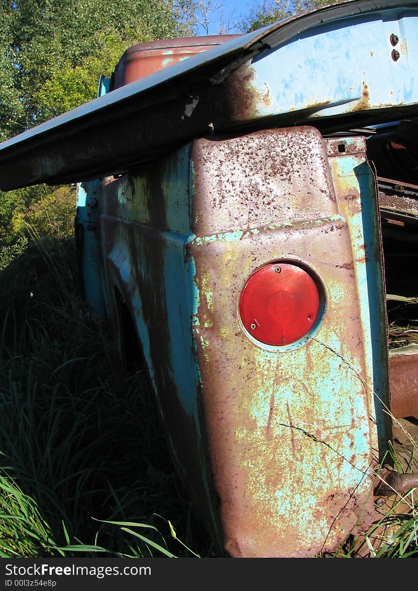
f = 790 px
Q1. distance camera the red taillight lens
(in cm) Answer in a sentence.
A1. The estimated depth of the red taillight lens from the camera is 103.8 centimetres.

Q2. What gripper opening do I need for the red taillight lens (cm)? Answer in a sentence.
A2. The span of the red taillight lens from edge to edge is 11.0 centimetres.

